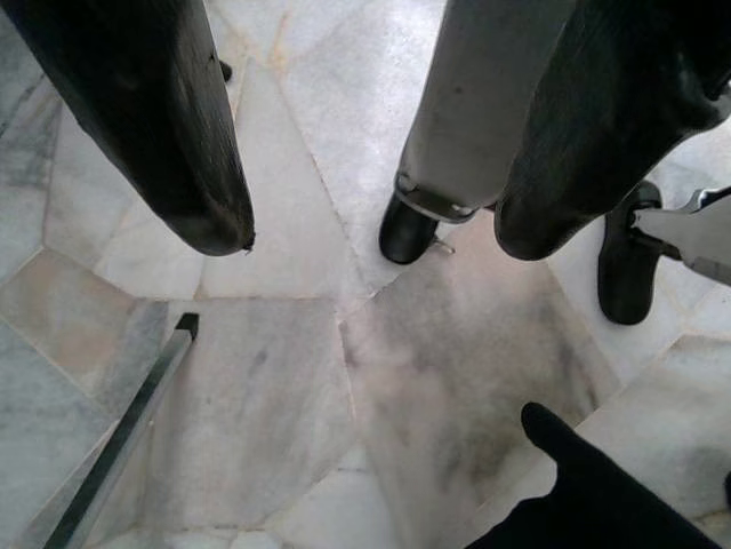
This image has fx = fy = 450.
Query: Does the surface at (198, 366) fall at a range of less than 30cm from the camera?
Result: No.
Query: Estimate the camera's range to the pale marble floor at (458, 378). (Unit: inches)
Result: 24.2in.
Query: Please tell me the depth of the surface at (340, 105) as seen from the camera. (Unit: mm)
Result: 620mm.
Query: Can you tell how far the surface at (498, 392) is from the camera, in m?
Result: 0.612m.
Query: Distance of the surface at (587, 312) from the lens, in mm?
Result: 610mm.
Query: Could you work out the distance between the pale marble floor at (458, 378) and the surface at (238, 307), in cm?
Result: 31.3cm.
